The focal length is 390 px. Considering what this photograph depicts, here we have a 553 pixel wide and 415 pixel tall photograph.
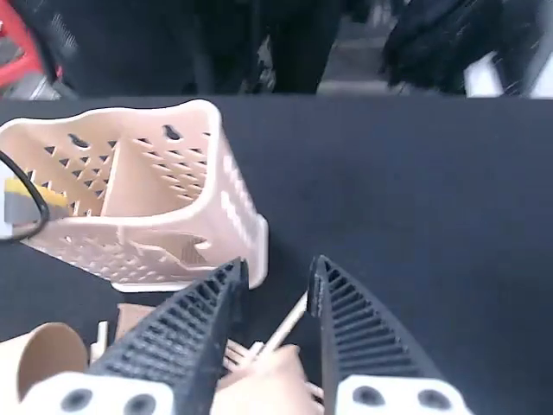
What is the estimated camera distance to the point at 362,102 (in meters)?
0.386

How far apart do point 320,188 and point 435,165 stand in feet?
0.333

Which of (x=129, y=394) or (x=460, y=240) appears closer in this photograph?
(x=129, y=394)

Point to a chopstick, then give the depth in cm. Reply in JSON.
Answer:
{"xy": [287, 322], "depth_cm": 31.4}

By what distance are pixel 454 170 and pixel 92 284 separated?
335 mm

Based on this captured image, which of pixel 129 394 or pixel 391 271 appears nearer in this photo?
pixel 129 394

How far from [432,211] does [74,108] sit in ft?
1.347

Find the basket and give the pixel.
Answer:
(130,207)

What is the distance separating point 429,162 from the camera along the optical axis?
0.348 m

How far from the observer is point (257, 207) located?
1.179 ft

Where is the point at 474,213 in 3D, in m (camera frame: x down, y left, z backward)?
(0.009, -0.167, -0.324)

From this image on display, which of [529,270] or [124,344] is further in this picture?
[529,270]

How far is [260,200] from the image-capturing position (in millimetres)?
361

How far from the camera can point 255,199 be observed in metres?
0.363

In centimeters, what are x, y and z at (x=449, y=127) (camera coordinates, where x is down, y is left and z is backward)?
(-6.8, -16.2, -35.8)

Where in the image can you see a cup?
(267, 385)

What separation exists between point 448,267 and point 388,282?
0.048 metres

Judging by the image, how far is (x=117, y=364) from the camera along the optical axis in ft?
0.277

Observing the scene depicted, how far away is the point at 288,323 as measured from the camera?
31.3 centimetres

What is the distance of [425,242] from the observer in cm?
32.1
